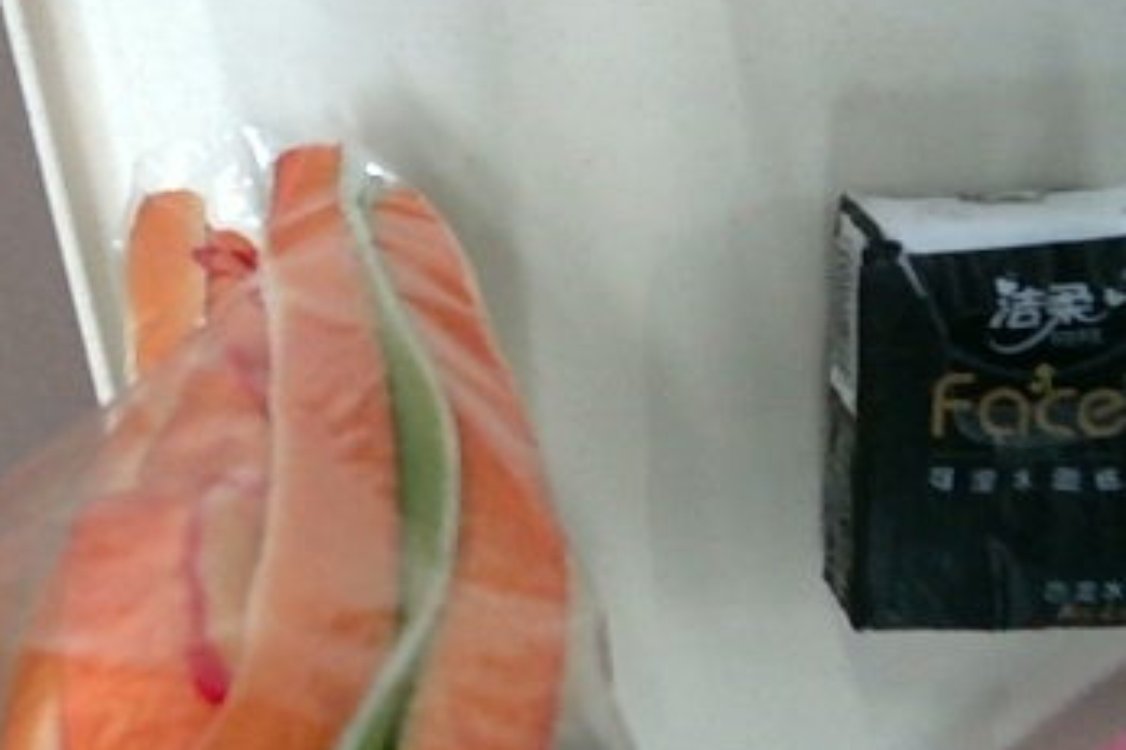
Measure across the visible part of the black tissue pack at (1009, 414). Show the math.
Real span ~ 7.3 cm
Edge pixels: (1004, 631), (1014, 199)
Span in pixels = sqrt((1014 - 1004)**2 + (631 - 199)**2) = 432 px
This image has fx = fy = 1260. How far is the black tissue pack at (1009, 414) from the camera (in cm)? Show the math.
Depth = focal length * real span / span in pixels = 1260 * 7.3 / 432 = 21.3 cm
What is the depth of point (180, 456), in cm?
13.4
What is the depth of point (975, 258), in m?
0.20
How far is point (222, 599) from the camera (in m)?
0.12
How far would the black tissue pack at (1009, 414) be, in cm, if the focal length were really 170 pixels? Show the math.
Depth = focal length * real span / span in pixels = 170 * 7.3 / 432 = 2.9 cm
